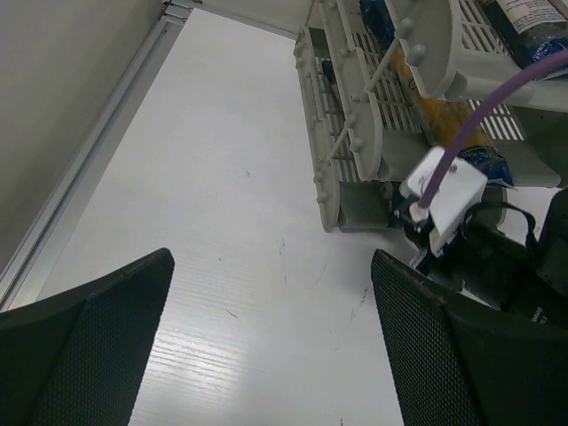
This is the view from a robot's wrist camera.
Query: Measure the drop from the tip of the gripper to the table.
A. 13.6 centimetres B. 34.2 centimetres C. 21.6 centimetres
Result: C.
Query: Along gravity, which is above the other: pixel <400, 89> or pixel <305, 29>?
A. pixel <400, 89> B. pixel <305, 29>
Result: A.
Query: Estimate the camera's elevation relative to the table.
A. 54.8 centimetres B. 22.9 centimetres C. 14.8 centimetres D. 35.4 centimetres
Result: D.
